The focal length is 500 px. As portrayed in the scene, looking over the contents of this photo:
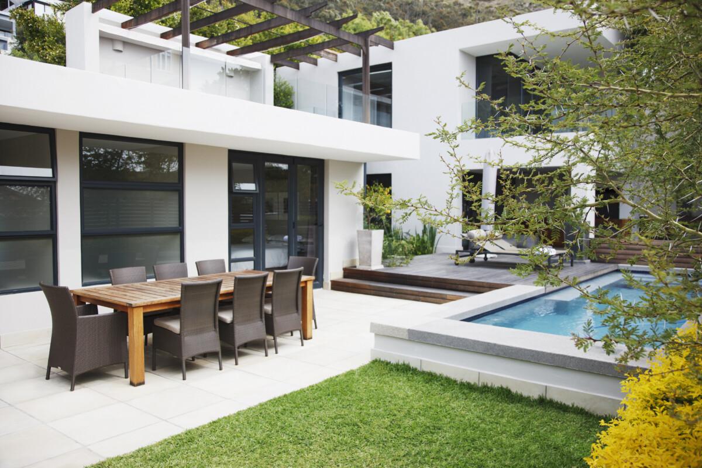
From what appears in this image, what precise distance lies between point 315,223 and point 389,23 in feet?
70.2

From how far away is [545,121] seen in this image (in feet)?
6.88

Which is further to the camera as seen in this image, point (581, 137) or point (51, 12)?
point (51, 12)

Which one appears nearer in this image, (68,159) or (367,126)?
(68,159)

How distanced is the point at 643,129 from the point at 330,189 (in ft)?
27.8

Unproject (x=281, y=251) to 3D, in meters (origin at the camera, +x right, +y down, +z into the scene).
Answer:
(-1.42, 0.36, 10.17)

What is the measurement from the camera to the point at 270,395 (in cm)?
463

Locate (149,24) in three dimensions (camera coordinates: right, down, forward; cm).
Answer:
(-464, -483, 1153)

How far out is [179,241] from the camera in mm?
8375

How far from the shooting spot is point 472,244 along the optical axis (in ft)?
40.8

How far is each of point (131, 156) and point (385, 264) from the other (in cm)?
610

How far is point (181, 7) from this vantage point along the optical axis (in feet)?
25.5

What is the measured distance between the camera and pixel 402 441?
359cm

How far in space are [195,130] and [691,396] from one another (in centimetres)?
631

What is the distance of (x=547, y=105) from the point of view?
6.92ft

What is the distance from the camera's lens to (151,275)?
8.01 m

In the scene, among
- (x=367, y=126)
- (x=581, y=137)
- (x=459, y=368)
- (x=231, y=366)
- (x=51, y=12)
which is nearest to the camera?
(x=581, y=137)

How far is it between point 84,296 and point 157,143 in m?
3.40

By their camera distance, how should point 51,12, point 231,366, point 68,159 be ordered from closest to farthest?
point 231,366, point 68,159, point 51,12

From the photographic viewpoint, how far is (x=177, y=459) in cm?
335

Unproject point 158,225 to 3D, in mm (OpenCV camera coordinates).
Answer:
(-3107, -137, 8102)

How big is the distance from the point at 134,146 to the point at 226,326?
375 cm

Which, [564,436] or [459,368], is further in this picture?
[459,368]
